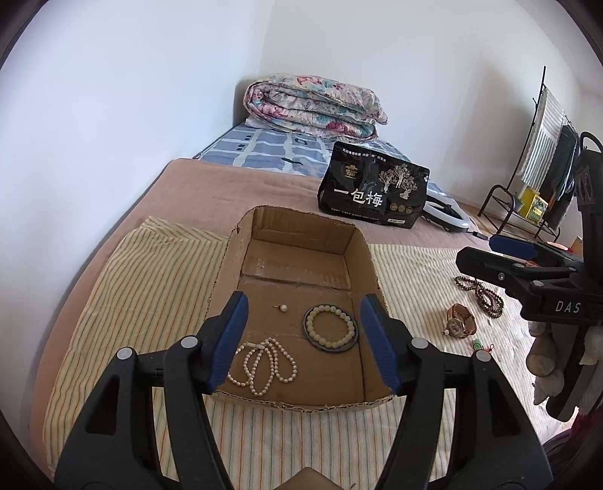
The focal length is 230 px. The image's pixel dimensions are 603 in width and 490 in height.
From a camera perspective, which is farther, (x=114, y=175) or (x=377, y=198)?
(x=377, y=198)

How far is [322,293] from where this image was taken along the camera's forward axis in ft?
1.002

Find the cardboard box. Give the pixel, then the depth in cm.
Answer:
(302, 271), 32.7 cm

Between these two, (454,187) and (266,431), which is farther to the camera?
(454,187)

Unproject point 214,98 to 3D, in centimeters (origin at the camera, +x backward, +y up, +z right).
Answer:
(-70.2, 51.7, -32.5)

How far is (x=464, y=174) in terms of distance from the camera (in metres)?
1.723

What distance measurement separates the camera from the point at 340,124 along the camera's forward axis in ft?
3.597

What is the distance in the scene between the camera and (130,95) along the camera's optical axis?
269mm

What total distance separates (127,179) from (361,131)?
43.73 inches

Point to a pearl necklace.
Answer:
[264, 366]

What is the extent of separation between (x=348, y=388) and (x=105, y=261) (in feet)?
1.215

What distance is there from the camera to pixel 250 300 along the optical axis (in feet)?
0.896

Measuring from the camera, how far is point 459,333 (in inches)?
10.69

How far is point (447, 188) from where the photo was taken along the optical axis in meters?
1.825

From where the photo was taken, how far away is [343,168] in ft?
1.471

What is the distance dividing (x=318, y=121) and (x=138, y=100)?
0.930 meters

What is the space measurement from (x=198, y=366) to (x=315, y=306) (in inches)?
9.06

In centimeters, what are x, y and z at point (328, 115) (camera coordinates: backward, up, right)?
(-108.7, 63.7, 13.4)

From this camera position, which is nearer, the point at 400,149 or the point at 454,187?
the point at 400,149
